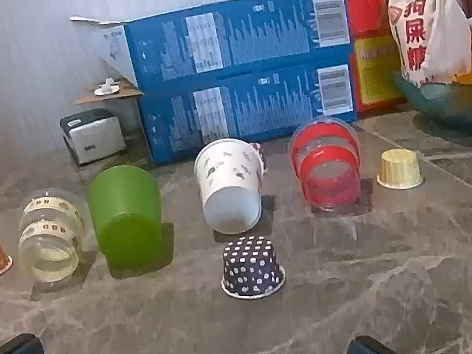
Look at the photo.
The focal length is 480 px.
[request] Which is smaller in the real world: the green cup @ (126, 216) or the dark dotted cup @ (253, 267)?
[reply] the dark dotted cup
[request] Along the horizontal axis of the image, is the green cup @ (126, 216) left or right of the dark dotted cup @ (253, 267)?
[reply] left
